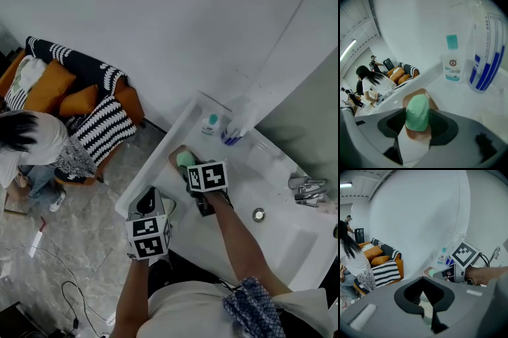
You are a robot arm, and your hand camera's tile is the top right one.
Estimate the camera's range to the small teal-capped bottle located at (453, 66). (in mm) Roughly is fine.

113 mm.

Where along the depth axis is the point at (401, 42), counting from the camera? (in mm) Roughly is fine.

493 mm.

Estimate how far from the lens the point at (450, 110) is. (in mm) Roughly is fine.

100 mm.

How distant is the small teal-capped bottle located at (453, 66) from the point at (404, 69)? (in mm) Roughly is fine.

1045 mm.

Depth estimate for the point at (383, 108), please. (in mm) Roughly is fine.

134 mm.

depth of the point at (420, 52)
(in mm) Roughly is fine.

364 mm.

